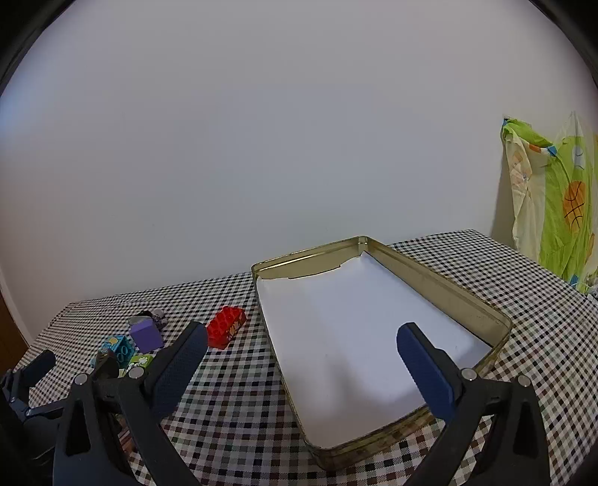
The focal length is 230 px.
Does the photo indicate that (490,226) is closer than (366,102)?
No

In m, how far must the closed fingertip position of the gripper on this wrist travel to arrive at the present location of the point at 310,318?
0.14

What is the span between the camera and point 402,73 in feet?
1.02

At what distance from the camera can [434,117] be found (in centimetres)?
35.0

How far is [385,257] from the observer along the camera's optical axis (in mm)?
322

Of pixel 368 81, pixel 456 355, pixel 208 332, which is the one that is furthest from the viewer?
pixel 368 81

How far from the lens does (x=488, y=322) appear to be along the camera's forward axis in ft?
0.52

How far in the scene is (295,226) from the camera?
420 millimetres

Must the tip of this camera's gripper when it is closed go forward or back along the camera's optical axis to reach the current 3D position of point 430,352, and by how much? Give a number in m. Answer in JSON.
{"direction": "back", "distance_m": 0.053}

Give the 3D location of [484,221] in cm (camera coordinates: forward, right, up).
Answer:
(44.9, 46.4, 8.2)

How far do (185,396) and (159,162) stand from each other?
15.18 inches

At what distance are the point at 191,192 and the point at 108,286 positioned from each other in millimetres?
348

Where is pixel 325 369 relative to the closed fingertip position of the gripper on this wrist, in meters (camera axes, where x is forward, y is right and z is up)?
(0.063, 0.021, -0.069)

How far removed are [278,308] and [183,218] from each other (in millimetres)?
258

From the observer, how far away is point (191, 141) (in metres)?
0.34

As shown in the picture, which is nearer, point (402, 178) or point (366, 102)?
point (366, 102)

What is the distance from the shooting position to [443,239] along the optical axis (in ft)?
1.38

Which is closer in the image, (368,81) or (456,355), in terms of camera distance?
(456,355)

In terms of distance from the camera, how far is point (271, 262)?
0.34 m

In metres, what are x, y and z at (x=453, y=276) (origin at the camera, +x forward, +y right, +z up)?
(0.300, 0.234, -0.034)

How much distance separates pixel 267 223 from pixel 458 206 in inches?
16.45

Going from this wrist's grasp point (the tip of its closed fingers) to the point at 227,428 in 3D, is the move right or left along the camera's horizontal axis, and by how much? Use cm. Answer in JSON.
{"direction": "left", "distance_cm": 6.4}

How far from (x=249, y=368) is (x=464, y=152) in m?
0.56

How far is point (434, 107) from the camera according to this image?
341mm

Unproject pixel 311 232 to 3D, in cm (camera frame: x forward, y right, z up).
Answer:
(42.6, 1.9, 4.0)

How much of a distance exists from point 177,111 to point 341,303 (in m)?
0.42

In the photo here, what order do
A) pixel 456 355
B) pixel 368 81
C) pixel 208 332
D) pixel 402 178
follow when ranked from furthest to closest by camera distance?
pixel 402 178 > pixel 368 81 > pixel 208 332 > pixel 456 355
